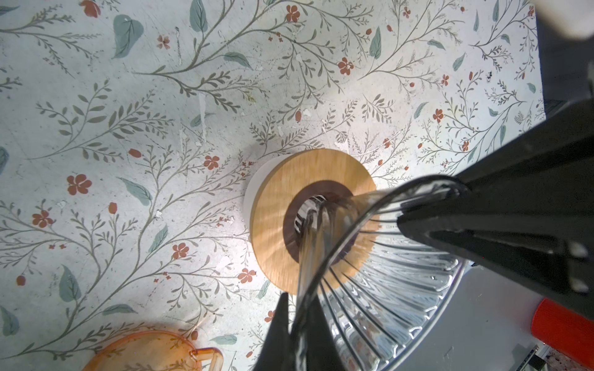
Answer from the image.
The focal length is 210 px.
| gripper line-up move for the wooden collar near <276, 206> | Left by 12 mm and up by 17 mm |
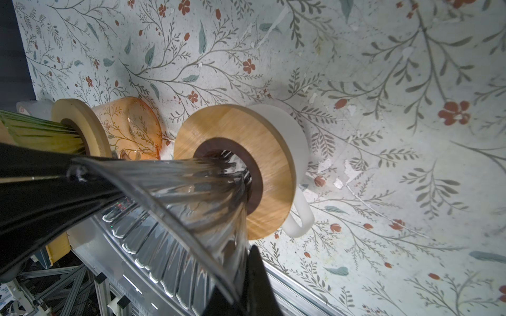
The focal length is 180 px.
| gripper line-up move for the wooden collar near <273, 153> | Right by 19 mm and up by 39 mm |
